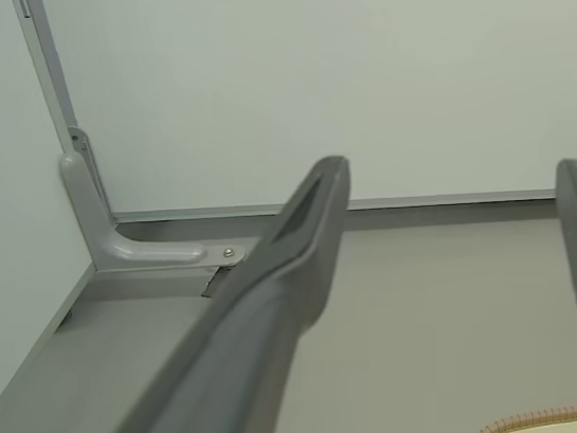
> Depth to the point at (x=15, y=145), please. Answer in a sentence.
The estimated depth of the point at (x=15, y=145) from the camera is 69.3cm.
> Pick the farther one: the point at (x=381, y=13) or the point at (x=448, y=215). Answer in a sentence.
Between the point at (x=381, y=13) and the point at (x=448, y=215), the more distant from the lens is the point at (x=448, y=215).
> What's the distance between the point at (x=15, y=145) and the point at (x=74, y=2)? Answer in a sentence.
A straight line from the point at (x=15, y=145) to the point at (x=74, y=2) would be 23.1cm long.
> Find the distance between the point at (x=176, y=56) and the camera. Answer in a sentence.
The estimated depth of the point at (x=176, y=56) from the camera is 81.2cm.
